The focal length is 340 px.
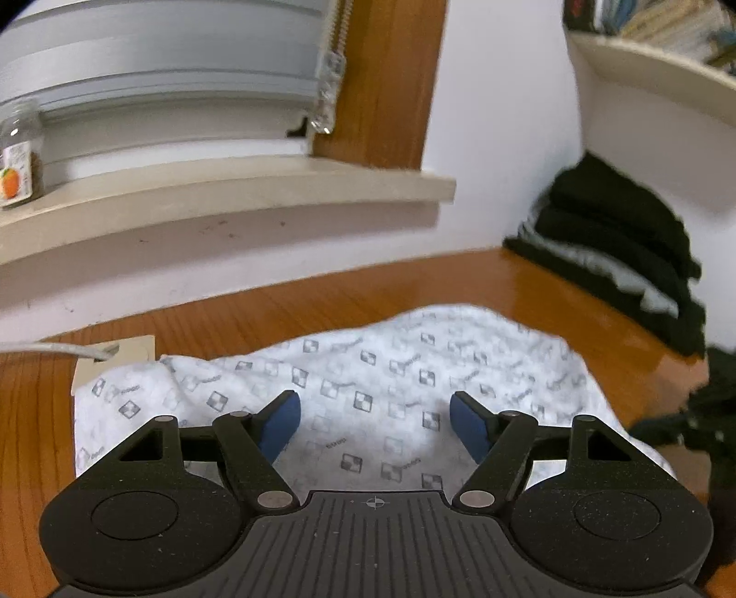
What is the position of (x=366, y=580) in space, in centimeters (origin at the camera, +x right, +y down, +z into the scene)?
(-0.1, 4.0, 4.1)

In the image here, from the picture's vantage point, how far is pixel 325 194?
273mm

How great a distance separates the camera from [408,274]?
1.291 feet

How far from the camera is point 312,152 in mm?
378

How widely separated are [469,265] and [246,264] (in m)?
0.294

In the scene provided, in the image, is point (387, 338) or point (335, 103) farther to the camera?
point (335, 103)

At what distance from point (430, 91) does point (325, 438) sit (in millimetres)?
348

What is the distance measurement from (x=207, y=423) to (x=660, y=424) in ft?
0.859

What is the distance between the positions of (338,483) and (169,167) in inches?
11.55

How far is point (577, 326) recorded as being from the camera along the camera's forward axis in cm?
35.5

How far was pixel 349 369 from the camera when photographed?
0.573ft

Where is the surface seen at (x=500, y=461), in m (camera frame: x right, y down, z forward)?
(0.030, 0.035, 0.073)

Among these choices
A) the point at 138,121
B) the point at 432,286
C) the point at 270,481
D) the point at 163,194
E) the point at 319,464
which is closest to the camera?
the point at 270,481

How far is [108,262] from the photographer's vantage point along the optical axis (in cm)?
20.9

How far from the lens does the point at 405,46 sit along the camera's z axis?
0.264 meters

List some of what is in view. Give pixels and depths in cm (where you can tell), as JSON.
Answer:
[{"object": "white patterned garment", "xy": [382, 368], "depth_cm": 18.0}, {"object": "window sill", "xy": [230, 193]}]

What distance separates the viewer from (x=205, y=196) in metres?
0.208

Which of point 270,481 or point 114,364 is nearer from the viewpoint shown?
point 270,481
